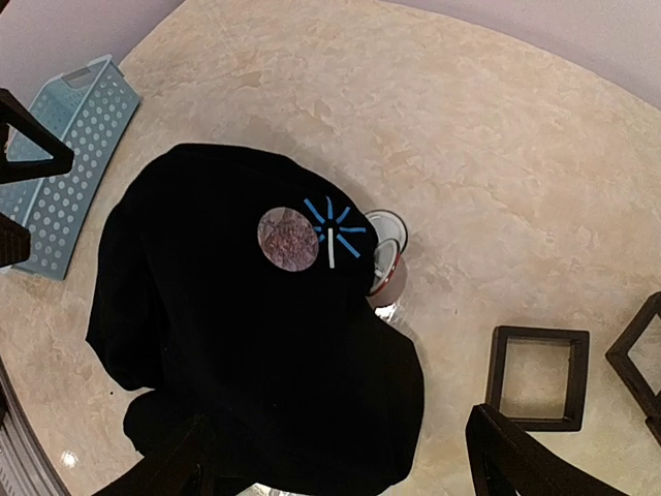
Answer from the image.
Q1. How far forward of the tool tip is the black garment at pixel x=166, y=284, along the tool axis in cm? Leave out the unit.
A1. 8.4

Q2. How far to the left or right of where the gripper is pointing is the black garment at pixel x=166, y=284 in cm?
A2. 8.8 to the left

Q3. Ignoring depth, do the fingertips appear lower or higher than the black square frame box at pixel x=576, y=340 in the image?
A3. lower

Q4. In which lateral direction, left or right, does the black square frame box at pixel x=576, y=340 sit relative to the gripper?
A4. right

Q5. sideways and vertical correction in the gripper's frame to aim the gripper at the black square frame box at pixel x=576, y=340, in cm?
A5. 16.6 to the right, then 5.2 down

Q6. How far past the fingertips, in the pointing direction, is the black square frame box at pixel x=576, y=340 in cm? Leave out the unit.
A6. 8.7

